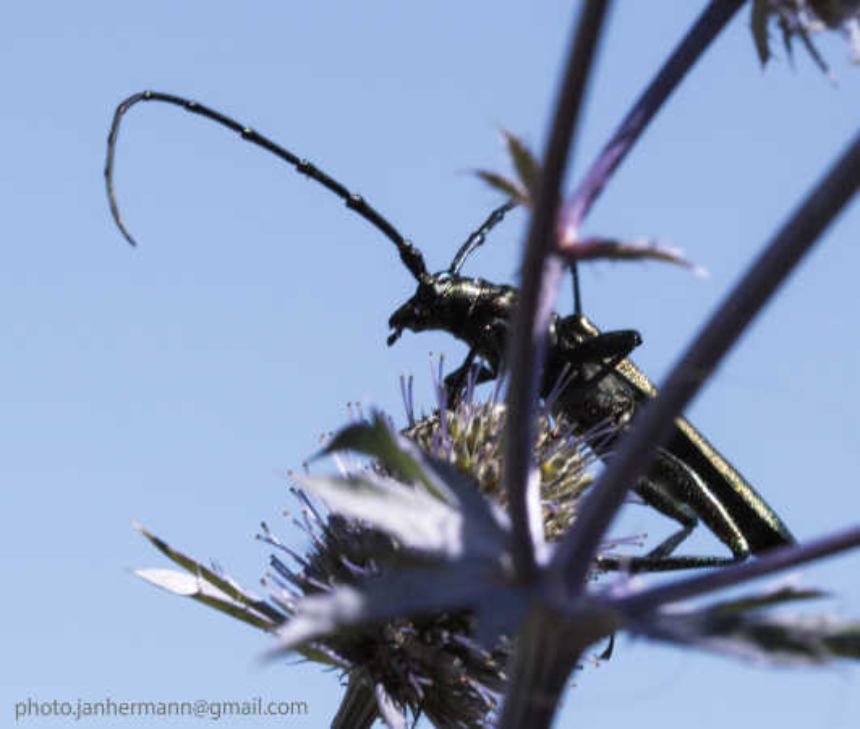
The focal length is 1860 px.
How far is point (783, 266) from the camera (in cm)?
6.0
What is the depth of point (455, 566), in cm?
6.0
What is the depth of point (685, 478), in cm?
12.4
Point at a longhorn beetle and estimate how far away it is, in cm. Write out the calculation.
Pixel: (567, 373)
Edge pixels: (149, 91), (786, 543)
Apparent size = √((786 - 149)² + (543 - 91)²) = 781 px
Actual size ≈ 5.1 cm
Depth = focal length × actual size / apparent size = 1860 × 5.1 / 781 = 12.1 cm
